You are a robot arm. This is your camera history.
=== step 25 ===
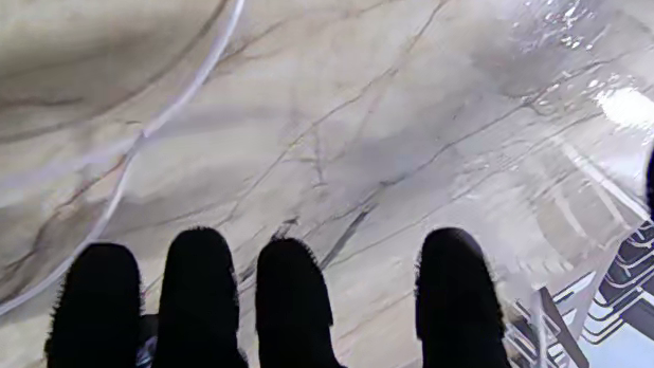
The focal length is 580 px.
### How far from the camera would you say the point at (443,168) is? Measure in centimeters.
31

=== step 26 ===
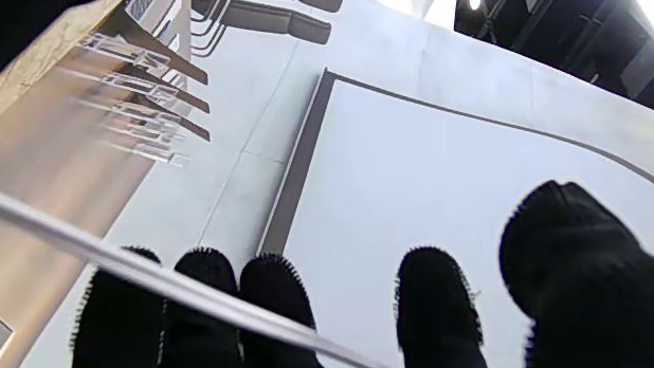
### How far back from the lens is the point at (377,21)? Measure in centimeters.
126

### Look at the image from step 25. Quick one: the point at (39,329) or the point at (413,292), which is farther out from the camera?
point at (413,292)

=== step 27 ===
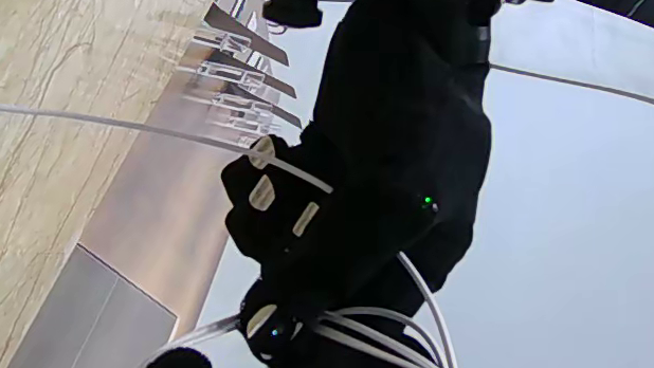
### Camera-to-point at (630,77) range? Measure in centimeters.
118

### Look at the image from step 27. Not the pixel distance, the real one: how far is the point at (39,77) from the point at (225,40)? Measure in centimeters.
60

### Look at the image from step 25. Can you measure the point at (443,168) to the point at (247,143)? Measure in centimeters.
14

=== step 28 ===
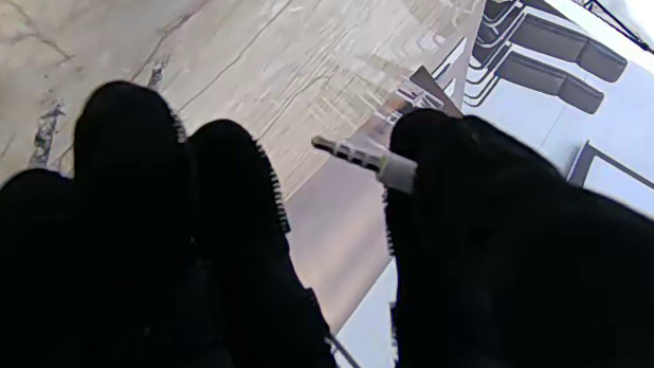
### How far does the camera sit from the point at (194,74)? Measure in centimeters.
26

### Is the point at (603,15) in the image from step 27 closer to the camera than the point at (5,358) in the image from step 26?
no

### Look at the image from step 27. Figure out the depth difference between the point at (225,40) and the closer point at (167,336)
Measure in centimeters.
37

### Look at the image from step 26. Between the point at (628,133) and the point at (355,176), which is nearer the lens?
point at (355,176)

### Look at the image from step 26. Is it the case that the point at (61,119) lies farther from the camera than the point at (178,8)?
no

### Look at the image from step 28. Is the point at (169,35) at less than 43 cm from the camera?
yes

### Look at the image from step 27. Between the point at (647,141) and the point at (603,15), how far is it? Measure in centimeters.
41

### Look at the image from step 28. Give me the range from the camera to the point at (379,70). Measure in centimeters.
60

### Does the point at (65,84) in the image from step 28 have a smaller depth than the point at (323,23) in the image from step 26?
yes

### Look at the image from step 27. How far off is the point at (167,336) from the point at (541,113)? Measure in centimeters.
76

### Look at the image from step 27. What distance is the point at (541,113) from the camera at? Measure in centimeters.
103

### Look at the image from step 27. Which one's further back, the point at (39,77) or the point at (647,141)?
point at (647,141)

